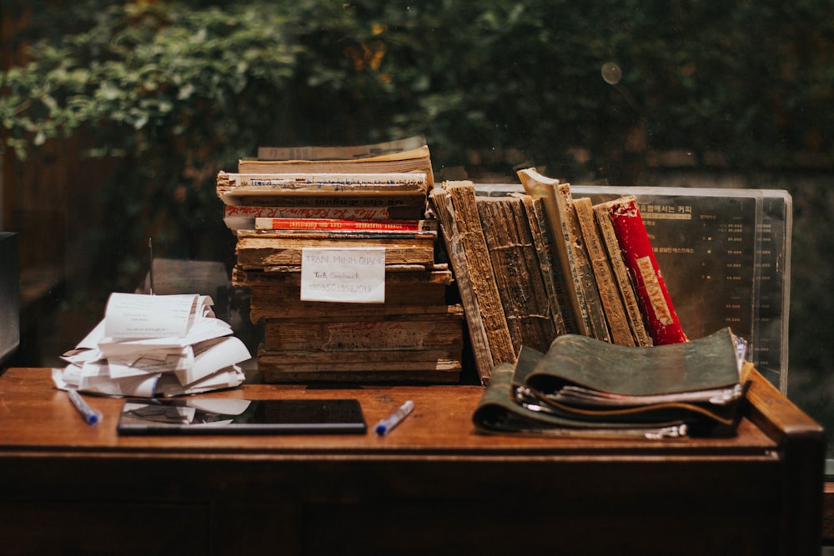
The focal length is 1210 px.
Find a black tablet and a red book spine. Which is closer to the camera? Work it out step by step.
Black tablet: at (242, 417), depth ≈ 112.4 cm
Red book spine: at (645, 274), depth ≈ 126.6 cm
Comparison: 112.4 < 126.6
Closer: black tablet
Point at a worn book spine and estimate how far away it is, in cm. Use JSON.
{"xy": [319, 182], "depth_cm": 124.7}
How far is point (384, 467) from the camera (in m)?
1.066
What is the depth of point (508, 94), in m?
1.439
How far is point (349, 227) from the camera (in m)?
1.251
